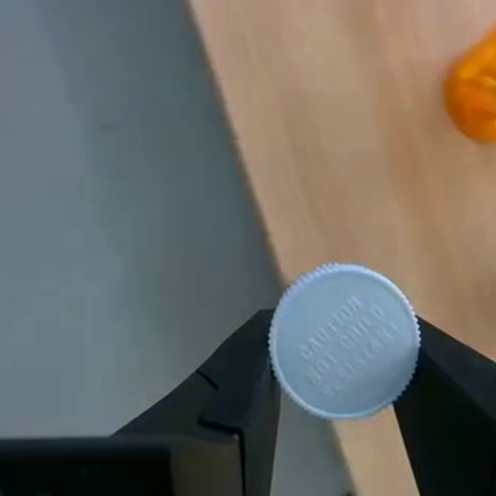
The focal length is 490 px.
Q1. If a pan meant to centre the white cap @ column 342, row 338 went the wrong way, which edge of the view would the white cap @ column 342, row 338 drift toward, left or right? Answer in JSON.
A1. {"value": "right"}

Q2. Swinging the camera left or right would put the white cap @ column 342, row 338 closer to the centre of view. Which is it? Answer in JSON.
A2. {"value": "right"}

